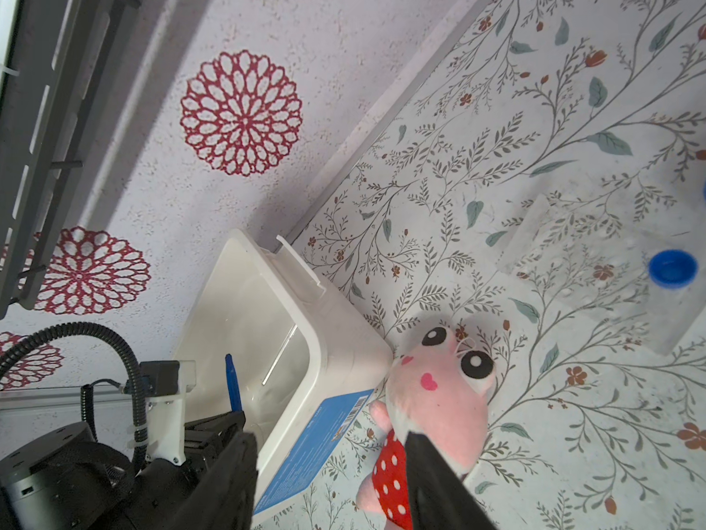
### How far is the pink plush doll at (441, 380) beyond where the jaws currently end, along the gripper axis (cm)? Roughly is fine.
15

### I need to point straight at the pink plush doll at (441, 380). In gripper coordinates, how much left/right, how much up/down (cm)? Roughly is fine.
right 10, down 12

